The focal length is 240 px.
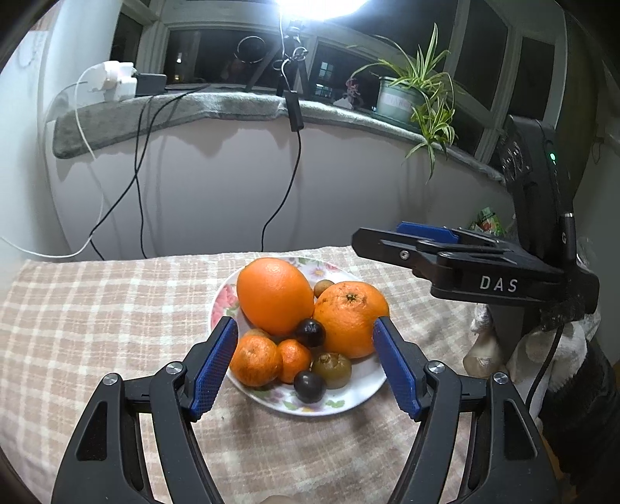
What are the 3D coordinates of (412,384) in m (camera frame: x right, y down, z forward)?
(0.039, 0.046, 0.071)

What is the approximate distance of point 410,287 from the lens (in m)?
0.338

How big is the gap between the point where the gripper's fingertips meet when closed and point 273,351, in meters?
0.048

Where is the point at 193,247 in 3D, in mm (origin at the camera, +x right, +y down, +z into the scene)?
(-234, -22, 461)

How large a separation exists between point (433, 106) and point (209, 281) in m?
0.489

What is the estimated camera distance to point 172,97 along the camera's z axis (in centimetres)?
26.2

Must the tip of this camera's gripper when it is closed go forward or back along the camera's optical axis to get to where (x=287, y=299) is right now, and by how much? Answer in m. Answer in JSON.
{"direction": "forward", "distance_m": 0.067}

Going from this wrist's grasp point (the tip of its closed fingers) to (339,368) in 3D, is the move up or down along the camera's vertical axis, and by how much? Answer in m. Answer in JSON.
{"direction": "down", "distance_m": 0.056}

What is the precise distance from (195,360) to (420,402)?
0.086m

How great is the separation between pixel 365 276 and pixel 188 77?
1135mm

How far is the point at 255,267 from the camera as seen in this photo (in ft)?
0.680

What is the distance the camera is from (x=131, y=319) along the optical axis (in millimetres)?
197

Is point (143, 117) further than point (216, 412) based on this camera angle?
Yes

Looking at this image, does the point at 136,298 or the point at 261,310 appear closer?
the point at 261,310

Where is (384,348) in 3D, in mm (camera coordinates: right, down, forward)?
(38, 44, 104)

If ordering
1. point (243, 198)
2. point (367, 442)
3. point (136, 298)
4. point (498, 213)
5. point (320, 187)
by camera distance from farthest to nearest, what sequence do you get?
point (498, 213) > point (320, 187) > point (243, 198) > point (136, 298) > point (367, 442)

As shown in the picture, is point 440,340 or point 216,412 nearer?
point 216,412

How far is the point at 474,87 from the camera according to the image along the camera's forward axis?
103.2 centimetres

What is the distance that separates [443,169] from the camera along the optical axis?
1.703 feet

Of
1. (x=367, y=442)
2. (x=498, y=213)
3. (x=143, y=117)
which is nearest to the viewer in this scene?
(x=367, y=442)

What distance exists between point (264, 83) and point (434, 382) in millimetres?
498

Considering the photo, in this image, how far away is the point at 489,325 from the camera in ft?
0.421

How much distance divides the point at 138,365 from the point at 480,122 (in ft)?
7.097

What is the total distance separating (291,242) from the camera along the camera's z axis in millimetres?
539

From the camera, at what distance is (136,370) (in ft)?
0.530

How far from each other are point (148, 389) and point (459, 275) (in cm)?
13.3

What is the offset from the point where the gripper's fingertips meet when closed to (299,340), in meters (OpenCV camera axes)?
(-0.005, 0.033, 0.057)
